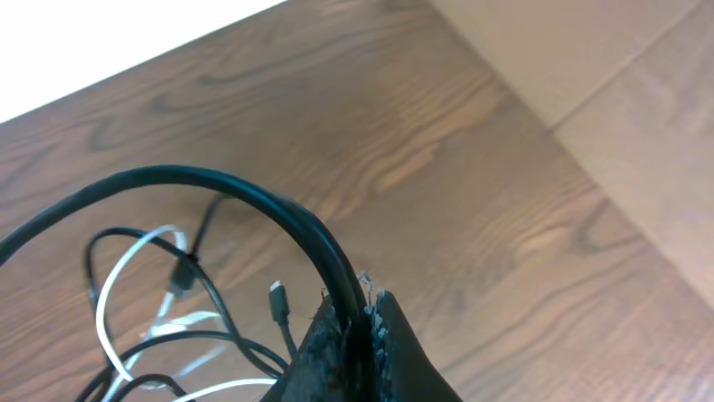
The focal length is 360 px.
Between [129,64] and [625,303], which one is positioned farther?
[129,64]

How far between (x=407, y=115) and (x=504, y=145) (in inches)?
5.72

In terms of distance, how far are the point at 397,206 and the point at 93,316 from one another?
14.97 inches

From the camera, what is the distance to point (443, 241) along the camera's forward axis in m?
0.465

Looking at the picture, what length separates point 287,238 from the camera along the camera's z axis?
45.3cm

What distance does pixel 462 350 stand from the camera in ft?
1.392

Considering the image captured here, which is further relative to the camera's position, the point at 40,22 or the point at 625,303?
the point at 625,303

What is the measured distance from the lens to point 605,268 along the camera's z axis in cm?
46.7

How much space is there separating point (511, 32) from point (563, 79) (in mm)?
100

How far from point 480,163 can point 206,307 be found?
15.68 inches

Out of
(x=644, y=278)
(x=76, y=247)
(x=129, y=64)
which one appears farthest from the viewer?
(x=129, y=64)

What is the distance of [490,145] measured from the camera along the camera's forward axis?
1.690ft

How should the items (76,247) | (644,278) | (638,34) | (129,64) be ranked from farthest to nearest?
(129,64) > (644,278) > (76,247) > (638,34)

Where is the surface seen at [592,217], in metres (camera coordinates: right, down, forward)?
(0.326, 0.024, 0.490)

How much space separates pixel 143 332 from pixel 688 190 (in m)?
0.644

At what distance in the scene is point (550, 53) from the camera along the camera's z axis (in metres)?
0.473

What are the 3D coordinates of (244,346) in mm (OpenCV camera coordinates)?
(-123, 166, 408)

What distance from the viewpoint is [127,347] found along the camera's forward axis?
1.307 ft

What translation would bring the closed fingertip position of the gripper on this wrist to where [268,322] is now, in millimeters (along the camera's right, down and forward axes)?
(-99, 107, 324)

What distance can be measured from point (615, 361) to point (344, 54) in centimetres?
54.2

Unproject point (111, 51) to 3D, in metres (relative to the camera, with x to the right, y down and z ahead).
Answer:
(-0.322, -0.196, 0.476)

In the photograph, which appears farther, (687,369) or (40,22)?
(687,369)

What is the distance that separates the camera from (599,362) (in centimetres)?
42.9

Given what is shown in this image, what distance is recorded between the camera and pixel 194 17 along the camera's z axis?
506 millimetres

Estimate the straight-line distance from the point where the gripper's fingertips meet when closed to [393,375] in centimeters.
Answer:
3.6

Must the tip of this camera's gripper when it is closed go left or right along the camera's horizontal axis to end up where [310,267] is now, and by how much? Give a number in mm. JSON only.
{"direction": "left", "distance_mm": 52}

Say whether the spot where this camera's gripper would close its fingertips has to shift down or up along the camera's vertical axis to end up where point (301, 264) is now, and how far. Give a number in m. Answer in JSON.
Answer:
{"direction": "down", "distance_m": 0.044}
